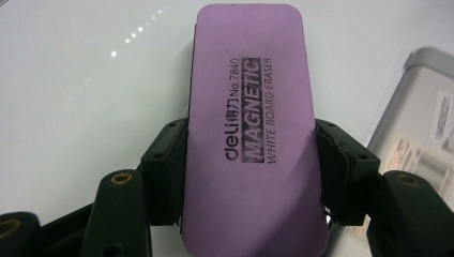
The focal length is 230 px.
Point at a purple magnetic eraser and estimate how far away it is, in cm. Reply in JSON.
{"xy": [253, 210], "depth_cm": 7.6}
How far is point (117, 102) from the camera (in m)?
0.13
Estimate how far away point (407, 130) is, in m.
0.11
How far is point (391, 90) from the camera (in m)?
0.13
